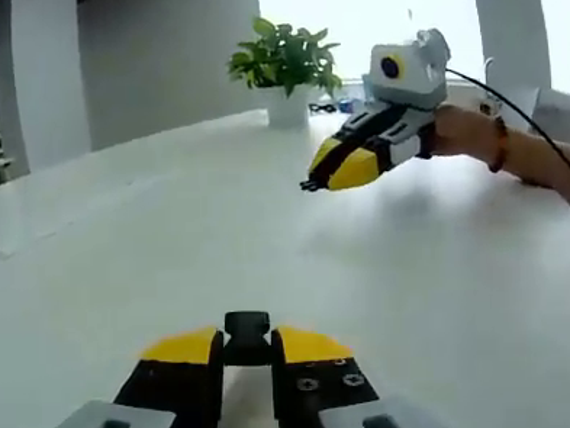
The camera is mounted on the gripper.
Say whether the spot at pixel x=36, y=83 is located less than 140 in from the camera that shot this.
yes
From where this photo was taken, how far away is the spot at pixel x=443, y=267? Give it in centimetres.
19 cm
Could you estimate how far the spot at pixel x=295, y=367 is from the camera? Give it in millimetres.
82 mm
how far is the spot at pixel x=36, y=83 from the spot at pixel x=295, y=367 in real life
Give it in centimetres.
255 cm
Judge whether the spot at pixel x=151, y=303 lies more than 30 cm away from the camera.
no
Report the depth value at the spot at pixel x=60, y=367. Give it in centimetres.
11 cm
